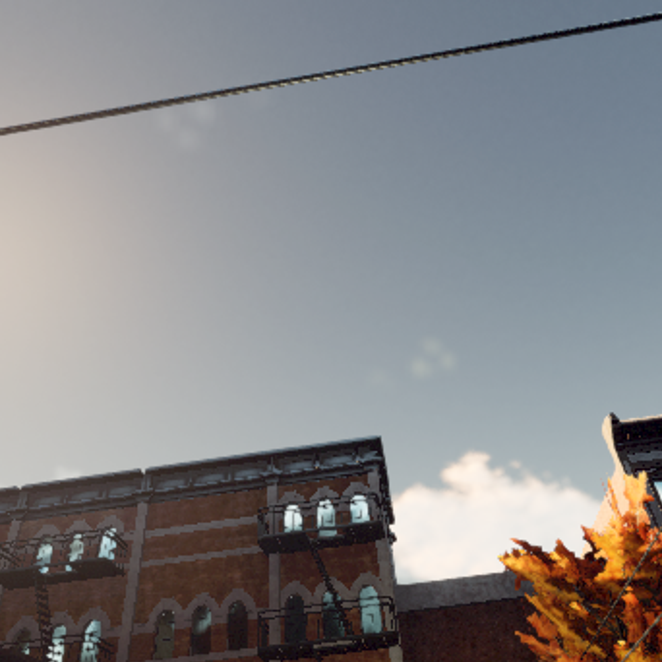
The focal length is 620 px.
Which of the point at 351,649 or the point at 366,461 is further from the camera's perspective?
the point at 366,461

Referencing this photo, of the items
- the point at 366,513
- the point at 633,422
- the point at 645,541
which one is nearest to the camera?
the point at 645,541

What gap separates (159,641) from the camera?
688 inches

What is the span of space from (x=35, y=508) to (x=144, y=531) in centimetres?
378

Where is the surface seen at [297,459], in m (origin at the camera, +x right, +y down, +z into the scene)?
(-1.06, 3.86, 19.79)

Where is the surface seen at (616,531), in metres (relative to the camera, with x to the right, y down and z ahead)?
(5.01, 3.44, 11.43)

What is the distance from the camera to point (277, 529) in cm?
1843

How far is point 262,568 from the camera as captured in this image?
1800 centimetres

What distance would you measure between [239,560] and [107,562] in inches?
139

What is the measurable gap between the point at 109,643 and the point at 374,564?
7.17 metres

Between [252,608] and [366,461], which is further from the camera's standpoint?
[366,461]

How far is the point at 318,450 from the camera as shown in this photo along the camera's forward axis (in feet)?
64.5

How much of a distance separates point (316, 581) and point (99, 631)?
6.04 meters

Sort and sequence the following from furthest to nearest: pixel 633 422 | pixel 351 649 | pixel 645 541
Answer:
pixel 633 422 > pixel 351 649 > pixel 645 541

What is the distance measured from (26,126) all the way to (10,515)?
20.4 metres

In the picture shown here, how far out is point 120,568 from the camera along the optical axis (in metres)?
18.5

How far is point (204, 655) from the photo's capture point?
1688 centimetres

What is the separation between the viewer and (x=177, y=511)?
19.3m

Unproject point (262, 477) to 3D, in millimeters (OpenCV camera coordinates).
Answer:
(-2080, 4270, 19281)

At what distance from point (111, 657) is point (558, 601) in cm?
1172

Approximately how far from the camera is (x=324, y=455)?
19.7 m

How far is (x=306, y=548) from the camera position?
18.0 meters

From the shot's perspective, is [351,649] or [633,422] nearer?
[351,649]
